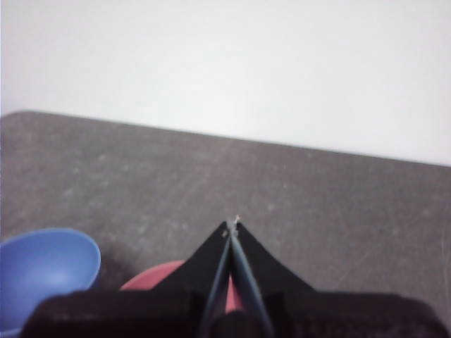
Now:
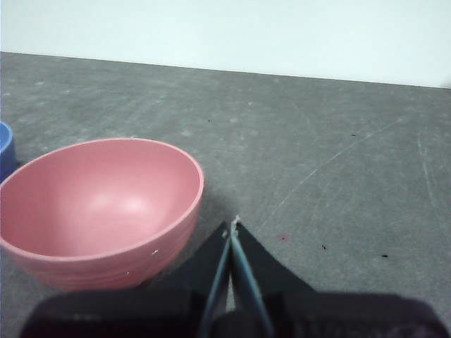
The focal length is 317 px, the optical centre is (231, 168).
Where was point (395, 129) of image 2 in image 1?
[421, 224]
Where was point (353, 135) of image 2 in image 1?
[380, 231]
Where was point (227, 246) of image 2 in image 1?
on the gripper
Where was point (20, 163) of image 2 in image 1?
hidden
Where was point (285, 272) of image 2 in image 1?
on the gripper
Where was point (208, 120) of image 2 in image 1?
[248, 207]
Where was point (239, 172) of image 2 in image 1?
hidden
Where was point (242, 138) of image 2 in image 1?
[278, 231]
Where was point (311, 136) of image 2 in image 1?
[341, 231]
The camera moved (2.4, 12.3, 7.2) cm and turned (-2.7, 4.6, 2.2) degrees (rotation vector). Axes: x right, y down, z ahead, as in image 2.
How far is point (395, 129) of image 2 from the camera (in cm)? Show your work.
Same point in image 1: (421, 224)
Lens distortion: small
Without the rotation = (421, 224) rotated by (2.7, -4.6, -2.2) degrees = (388, 200)
Parallax in y = 200 − 129 = 71 px
Pixels from centre = 200 − 168 = 32 px
Depth = (focal length × move down − pixels from centre × move ahead) / parallax = (317 × 12.3 − 32 × 7.2) / 71 = (3899.1 − 230.4) / 71 = 3668.7 / 71 = 51.7 cm
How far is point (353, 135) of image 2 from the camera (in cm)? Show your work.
Same point in image 1: (380, 231)
Lens distortion: small
Without the rotation = (380, 231) rotated by (2.7, -4.6, -2.2) degrees = (351, 209)
Parallax in y = 209 − 135 = 74 px
Pixels from centre = 209 − 168 = 41 px
Depth = (focal length × move down − pixels from centre × move ahead) / parallax = (317 × 12.3 − 41 × 7.2) / 74 = (3899.1 − 295.2) / 74 = 3603.9 / 74 = 48.7 cm
